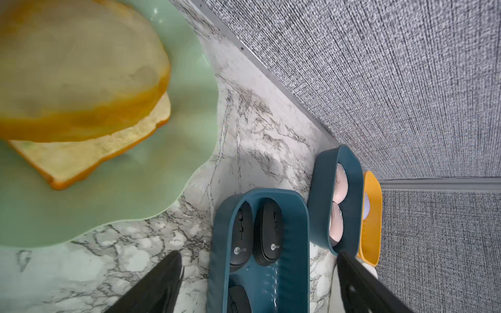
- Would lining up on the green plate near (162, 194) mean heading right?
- no
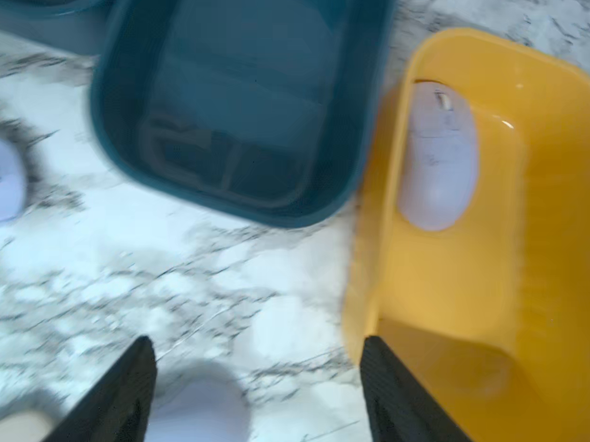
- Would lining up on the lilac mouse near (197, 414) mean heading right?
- no
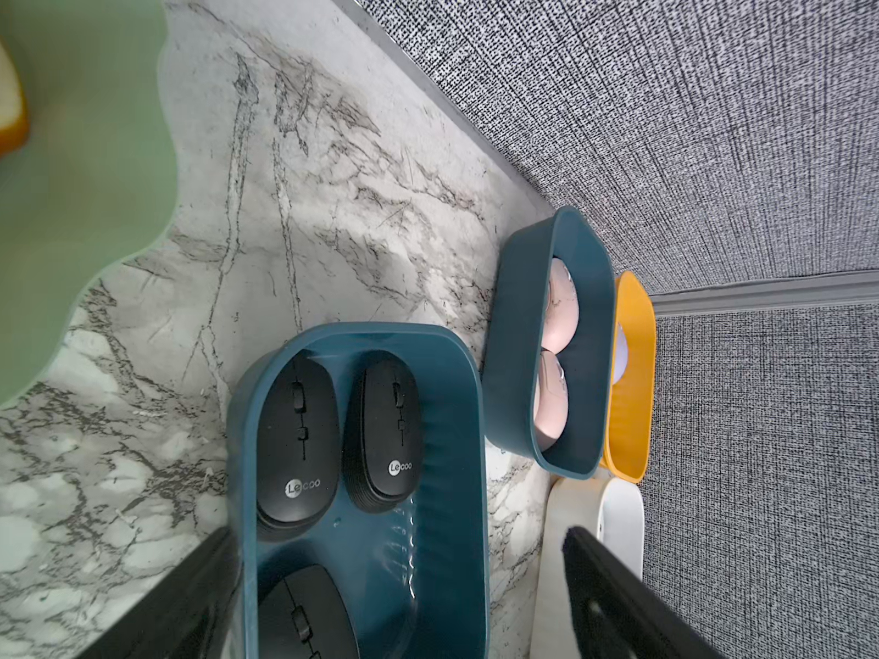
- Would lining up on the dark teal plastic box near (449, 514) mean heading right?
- yes
